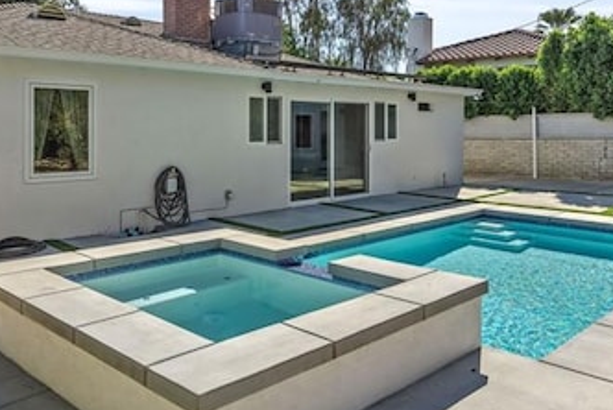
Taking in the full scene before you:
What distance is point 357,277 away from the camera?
257 inches

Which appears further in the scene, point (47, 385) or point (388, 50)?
point (388, 50)

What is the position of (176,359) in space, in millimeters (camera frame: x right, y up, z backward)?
(-830, -964, -3953)

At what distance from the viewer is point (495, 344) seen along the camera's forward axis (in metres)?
6.32

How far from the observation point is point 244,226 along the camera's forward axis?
37.6 ft

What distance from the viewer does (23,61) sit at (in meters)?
9.30

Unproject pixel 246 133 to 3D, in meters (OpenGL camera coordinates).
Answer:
(-1.29, 1.56, -12.69)

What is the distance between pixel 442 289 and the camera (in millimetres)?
5384

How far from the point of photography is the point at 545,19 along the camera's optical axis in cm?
3078

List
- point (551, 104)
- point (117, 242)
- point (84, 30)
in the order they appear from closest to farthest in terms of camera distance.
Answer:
1. point (117, 242)
2. point (84, 30)
3. point (551, 104)

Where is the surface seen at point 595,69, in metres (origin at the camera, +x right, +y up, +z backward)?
(9.04, 4.26, -18.08)

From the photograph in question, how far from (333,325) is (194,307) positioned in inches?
128

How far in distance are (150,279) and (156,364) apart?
4180mm

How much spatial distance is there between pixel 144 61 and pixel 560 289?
751 centimetres

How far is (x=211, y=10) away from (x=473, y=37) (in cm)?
1738

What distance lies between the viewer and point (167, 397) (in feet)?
12.0

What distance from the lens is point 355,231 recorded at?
10.2 metres

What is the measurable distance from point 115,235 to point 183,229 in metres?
1.18

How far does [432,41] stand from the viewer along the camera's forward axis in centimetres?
2856

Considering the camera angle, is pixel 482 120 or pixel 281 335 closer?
pixel 281 335

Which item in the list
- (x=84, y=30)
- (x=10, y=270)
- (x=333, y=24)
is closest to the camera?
(x=10, y=270)

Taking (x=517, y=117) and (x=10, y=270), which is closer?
(x=10, y=270)

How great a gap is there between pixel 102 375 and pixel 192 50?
10.0 m
